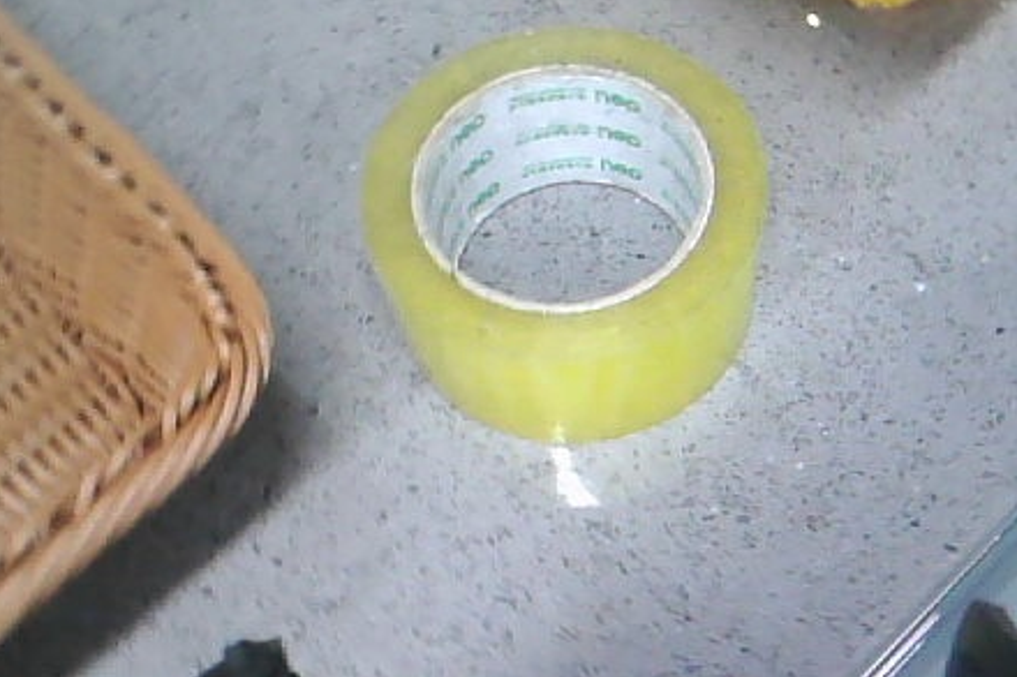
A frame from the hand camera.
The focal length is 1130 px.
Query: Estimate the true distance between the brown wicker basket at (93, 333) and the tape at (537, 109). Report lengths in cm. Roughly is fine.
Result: Roughly 14 cm.
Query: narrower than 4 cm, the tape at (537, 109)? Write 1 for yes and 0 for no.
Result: 0
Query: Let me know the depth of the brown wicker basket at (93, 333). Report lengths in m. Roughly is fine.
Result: 0.33 m or so.
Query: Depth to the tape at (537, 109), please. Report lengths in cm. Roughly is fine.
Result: Looks like 34 cm.
